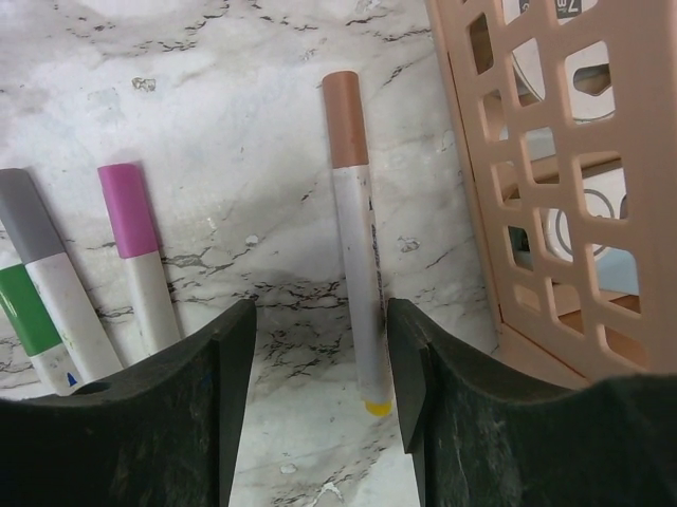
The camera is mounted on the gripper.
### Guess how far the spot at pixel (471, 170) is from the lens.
Roughly 0.147m

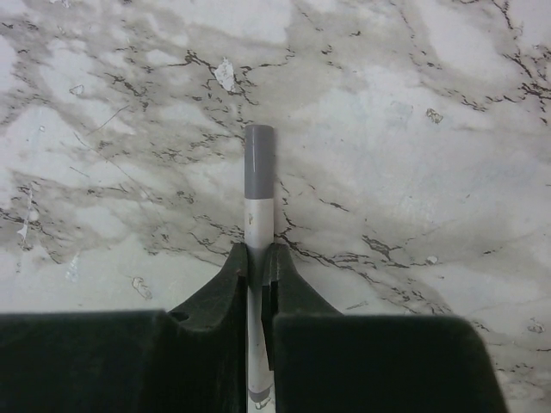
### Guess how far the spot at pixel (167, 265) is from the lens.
Roughly 0.156m

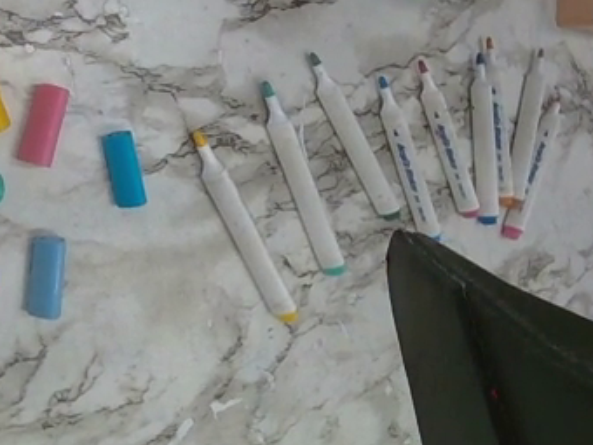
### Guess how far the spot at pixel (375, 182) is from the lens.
Roughly 0.377m

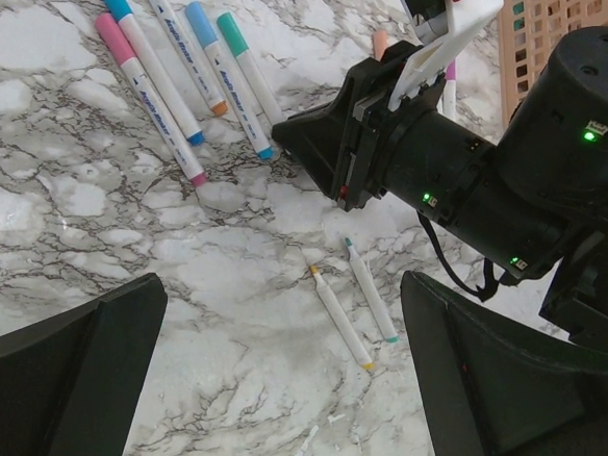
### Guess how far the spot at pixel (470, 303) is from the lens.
Roughly 0.110m

